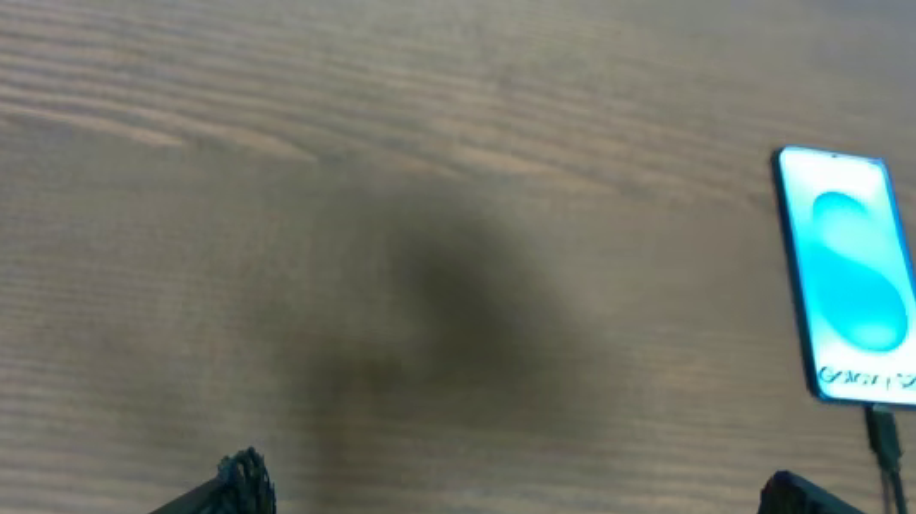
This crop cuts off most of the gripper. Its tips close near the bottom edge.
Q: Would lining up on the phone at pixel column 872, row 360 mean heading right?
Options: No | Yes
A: Yes
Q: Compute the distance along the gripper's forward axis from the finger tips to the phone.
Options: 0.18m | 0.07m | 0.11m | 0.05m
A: 0.18m
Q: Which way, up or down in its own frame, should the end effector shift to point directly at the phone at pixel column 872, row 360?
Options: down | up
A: down
